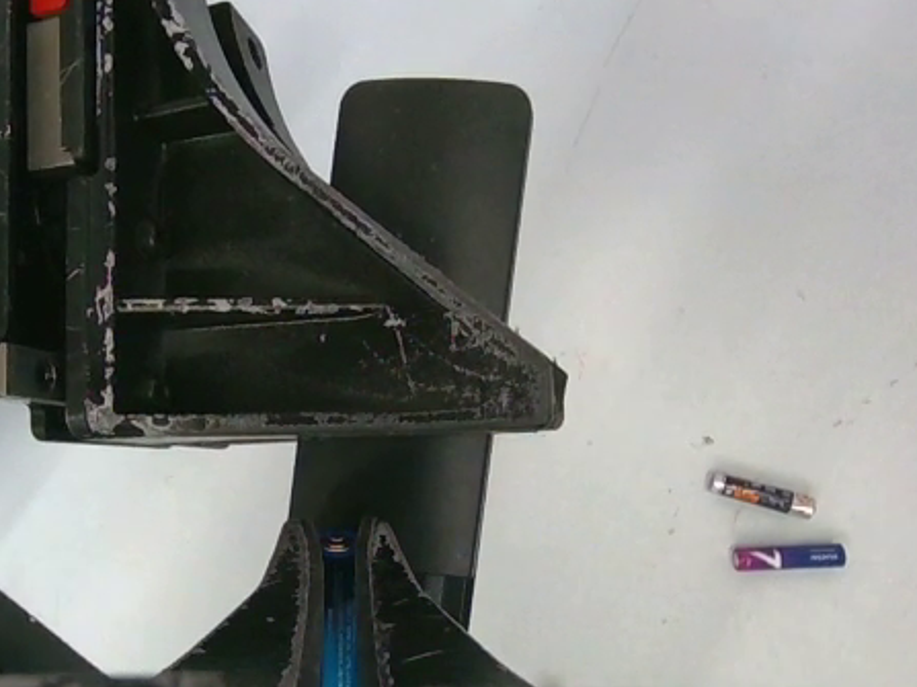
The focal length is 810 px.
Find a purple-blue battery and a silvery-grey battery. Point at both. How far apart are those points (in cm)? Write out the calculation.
Purple-blue battery: pixel (794, 556), depth ≈ 33.0 cm
Silvery-grey battery: pixel (735, 487), depth ≈ 34.3 cm
Gap in the image plane ≈ 3.4 cm
Depth gap = 34.3 − 33.0 = 1.3 cm
Total distance = √(gap in the image plane² + depth gap²) = √(3.4² + 1.3²) = 3.6 cm
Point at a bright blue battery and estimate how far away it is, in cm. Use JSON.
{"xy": [337, 546], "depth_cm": 13.1}
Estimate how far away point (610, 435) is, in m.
0.364
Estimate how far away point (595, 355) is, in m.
0.377
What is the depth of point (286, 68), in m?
0.467
